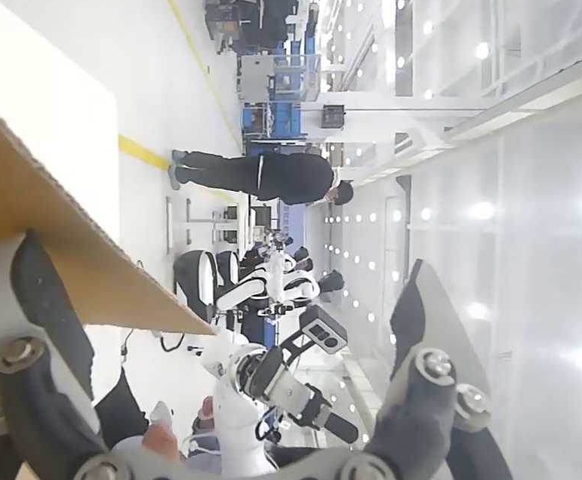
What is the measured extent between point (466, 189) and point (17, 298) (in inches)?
279.40

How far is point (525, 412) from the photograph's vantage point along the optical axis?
5.328 metres

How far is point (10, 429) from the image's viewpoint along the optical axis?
0.061 m

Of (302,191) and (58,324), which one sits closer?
(58,324)

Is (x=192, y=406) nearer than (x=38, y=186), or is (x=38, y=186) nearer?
(x=38, y=186)

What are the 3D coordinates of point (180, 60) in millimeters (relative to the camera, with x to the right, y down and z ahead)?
(-1070, -1754, 3411)

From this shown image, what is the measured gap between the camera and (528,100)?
4924 mm

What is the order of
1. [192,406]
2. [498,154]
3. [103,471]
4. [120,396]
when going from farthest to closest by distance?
[498,154] > [192,406] > [120,396] > [103,471]

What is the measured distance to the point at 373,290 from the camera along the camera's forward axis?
8.394 m

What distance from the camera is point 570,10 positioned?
4.456 meters

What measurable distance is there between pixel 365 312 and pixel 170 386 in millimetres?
5934

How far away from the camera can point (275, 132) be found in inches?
306.12

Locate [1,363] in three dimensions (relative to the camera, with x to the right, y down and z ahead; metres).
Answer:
(-0.059, 0.025, 0.066)

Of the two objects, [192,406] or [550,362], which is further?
[550,362]

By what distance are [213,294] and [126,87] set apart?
6.604 feet

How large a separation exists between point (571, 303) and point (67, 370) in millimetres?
5881

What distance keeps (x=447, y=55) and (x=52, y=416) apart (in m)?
7.693

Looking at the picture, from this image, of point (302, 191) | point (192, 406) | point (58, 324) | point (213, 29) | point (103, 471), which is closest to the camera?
point (103, 471)

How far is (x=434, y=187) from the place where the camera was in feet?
23.697

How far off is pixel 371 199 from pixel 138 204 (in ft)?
22.101

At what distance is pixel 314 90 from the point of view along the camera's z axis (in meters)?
7.222

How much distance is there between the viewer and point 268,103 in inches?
294.30

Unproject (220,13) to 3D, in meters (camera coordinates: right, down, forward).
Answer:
(-0.908, -2.960, 4.608)
